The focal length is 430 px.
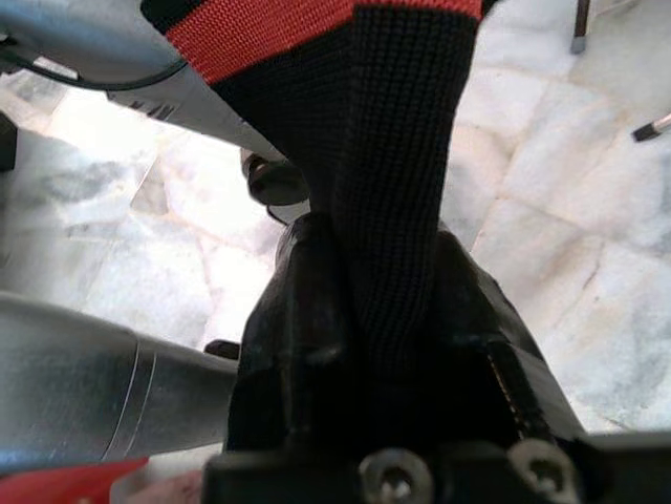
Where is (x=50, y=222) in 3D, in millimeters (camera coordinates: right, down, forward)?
(-645, -57, 951)

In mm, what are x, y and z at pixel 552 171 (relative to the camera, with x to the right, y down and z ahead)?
(397, -139, 772)

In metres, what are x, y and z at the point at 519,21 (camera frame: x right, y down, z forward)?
(0.382, -0.469, 0.873)

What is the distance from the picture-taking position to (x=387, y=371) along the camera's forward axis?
2.42 inches

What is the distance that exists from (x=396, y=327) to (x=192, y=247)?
867 mm

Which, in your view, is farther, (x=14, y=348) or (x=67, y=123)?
(x=67, y=123)

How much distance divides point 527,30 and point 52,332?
0.972 m

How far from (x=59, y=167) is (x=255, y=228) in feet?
1.710

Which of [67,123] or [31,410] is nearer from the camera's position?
[31,410]

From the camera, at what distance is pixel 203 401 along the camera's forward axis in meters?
0.297

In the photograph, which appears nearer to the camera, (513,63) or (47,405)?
(47,405)

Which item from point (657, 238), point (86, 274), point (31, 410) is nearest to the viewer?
point (31, 410)

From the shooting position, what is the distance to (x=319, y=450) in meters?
0.066

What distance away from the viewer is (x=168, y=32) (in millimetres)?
91

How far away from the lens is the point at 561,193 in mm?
758

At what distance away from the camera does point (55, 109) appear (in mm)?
1024

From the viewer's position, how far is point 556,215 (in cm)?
75.0

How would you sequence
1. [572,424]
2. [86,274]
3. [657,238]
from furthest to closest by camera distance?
[86,274], [657,238], [572,424]

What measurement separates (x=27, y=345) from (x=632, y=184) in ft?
2.877

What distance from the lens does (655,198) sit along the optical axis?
28.68 inches

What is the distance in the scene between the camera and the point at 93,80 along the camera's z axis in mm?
280

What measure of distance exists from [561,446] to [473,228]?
2.435 ft

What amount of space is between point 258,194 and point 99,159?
0.717 m
